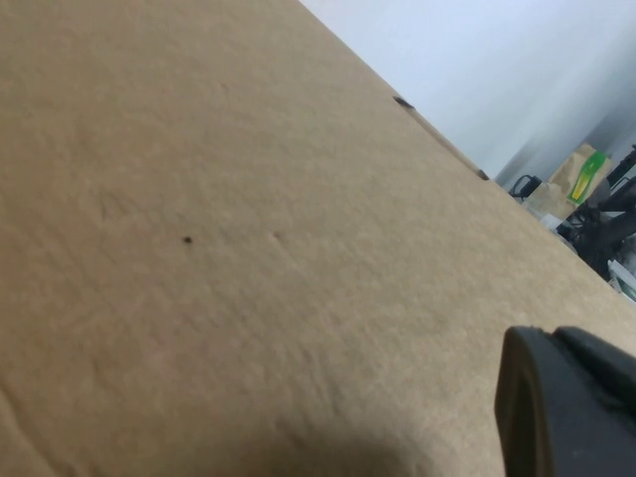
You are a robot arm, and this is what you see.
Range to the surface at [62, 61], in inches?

7.6 inches

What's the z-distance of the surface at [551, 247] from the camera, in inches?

11.5 inches

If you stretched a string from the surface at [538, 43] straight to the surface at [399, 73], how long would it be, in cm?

31.5 centimeters

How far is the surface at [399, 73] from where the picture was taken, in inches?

27.3 inches

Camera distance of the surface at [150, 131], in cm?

18.8 centimeters

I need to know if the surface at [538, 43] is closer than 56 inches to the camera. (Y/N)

Y

